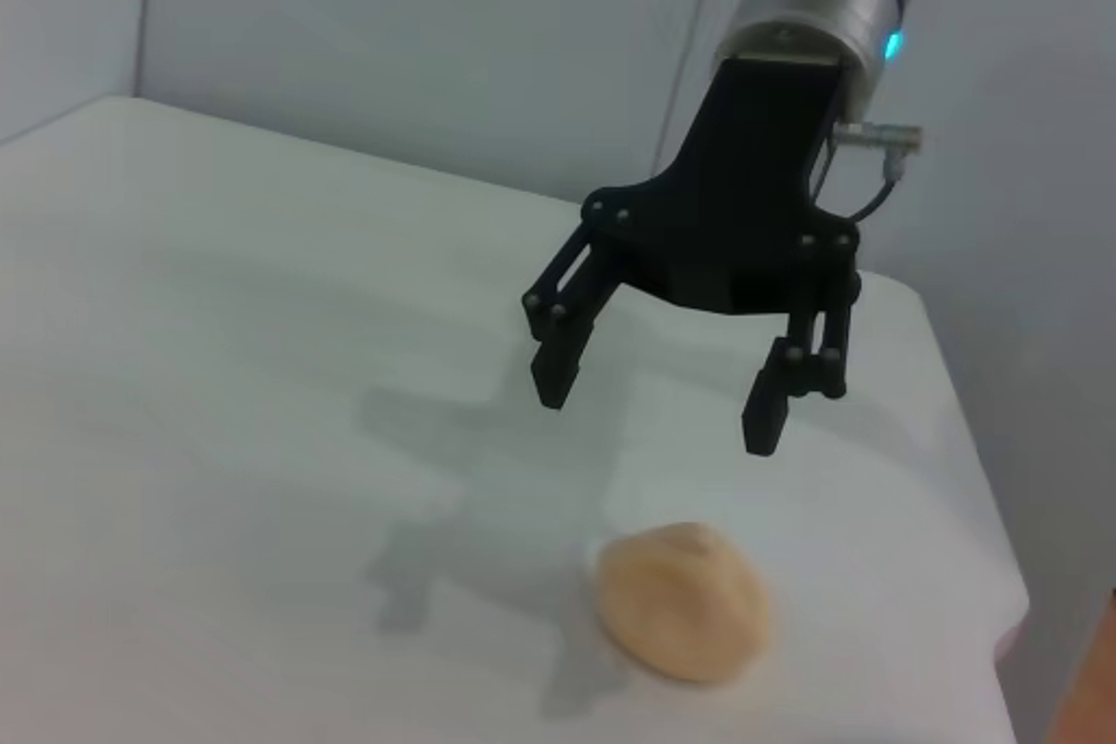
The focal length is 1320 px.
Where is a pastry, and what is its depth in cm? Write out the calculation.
Pixel: (684, 603)
Endpoints: (594, 604), (769, 604)
Span in the image = 769 - 594 = 175 px
Actual span ≈ 5.9 cm
Depth = focal length * actual span / span in the image = 1320 * 5.9 / 175 = 44.5 cm
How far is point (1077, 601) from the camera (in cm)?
95.3
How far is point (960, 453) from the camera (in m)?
0.68
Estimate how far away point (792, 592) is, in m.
0.53
